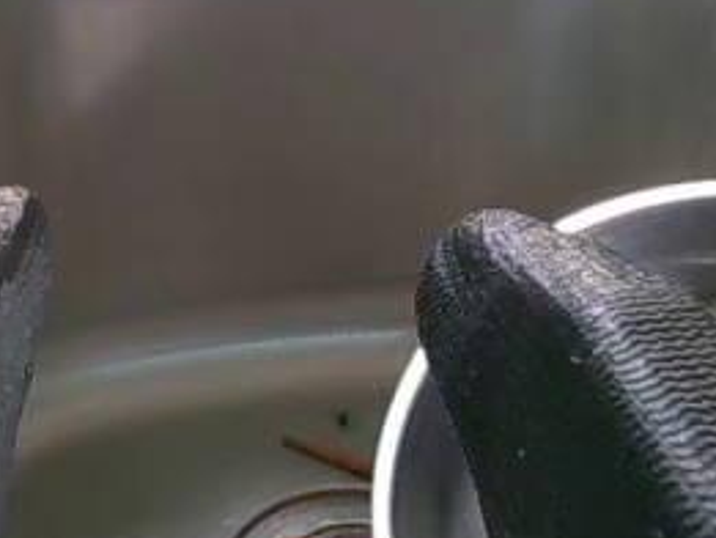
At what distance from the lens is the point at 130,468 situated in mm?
453

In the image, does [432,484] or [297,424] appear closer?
[432,484]

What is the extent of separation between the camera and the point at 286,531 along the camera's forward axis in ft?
1.431

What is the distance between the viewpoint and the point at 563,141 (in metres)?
0.477

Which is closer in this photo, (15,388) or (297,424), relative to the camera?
(15,388)

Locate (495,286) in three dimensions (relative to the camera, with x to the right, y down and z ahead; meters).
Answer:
(0.010, 0.001, 0.090)

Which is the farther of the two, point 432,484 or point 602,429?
point 432,484

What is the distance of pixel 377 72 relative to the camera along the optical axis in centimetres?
46.2

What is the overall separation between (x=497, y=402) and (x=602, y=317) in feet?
0.049

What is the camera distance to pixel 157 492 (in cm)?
44.4

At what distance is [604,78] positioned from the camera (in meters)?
0.464

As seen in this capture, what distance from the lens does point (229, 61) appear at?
0.443 meters

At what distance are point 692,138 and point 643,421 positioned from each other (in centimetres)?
41.1

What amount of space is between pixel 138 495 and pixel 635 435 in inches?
15.46

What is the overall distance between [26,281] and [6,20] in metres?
0.342

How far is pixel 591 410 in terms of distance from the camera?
7.5 centimetres

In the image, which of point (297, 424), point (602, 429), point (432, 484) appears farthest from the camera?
point (297, 424)

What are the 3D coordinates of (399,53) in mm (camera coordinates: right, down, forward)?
(16, -88, 460)

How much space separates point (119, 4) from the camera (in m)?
0.419

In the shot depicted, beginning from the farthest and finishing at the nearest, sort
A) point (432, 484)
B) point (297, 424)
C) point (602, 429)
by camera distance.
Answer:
point (297, 424), point (432, 484), point (602, 429)

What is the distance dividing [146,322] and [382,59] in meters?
0.150

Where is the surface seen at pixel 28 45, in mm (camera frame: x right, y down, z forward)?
(-124, -84, 405)

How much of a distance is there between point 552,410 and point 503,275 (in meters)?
0.012
